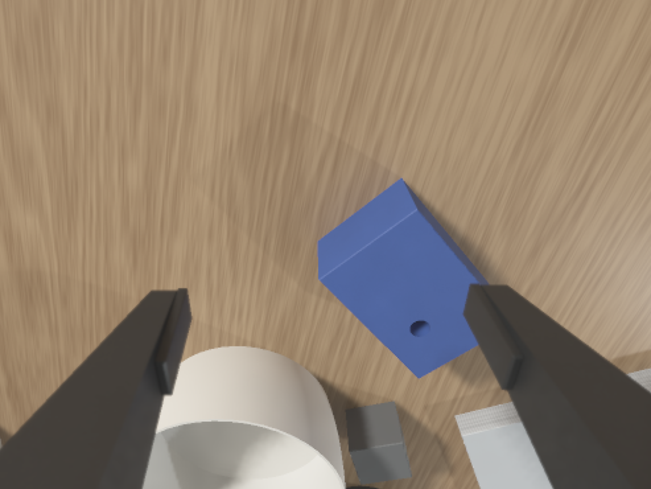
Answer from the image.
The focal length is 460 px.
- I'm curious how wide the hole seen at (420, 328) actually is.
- Around 0.4 in.
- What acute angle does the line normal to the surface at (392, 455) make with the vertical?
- Around 0 deg.
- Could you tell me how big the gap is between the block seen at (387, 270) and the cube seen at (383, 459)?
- Around 2.3 in.
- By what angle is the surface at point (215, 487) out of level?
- Around 81 deg.
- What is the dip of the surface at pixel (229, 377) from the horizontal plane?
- Around 84 deg.
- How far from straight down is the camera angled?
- Around 28 deg.
